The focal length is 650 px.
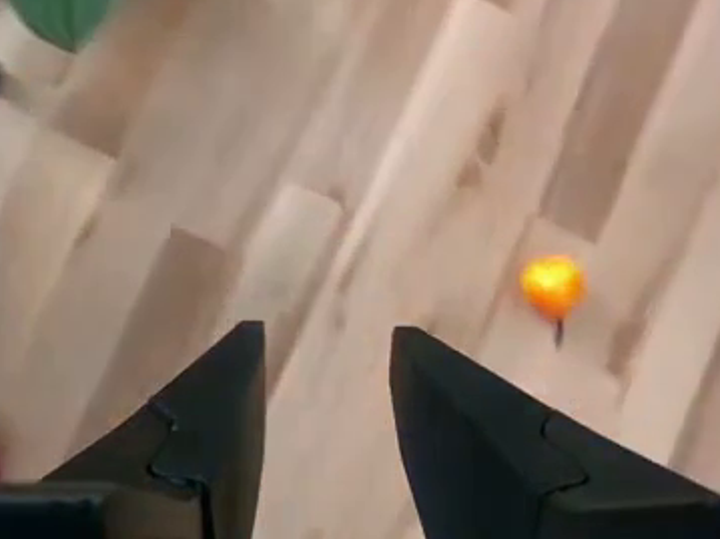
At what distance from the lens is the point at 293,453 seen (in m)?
0.354

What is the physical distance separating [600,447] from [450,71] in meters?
0.334

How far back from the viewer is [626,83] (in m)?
0.397

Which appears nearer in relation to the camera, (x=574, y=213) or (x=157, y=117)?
(x=157, y=117)

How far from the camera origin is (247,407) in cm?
7.9

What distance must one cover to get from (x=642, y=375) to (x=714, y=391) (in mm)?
44

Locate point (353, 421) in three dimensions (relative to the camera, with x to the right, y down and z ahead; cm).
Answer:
(-0.5, 8.3, 36.1)

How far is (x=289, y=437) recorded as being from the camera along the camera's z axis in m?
0.354

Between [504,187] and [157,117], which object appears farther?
[504,187]

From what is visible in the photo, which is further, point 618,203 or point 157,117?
point 618,203

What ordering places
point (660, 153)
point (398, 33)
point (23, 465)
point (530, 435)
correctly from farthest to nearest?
point (660, 153) → point (398, 33) → point (23, 465) → point (530, 435)

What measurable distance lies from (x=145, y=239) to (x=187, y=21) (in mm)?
124

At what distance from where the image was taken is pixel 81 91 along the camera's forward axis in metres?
0.334

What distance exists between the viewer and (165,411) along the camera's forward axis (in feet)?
0.238

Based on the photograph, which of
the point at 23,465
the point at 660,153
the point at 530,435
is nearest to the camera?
the point at 530,435

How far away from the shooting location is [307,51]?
14.16 inches

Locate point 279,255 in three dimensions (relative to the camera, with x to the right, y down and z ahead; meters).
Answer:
(-0.045, -0.008, 0.355)

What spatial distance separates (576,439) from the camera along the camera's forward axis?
0.071m

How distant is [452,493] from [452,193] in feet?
0.993

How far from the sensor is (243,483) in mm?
81

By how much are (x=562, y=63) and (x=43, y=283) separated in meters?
0.318

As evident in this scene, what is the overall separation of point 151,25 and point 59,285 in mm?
152

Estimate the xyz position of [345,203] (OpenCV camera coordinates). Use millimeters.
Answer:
(-9, -37, 362)
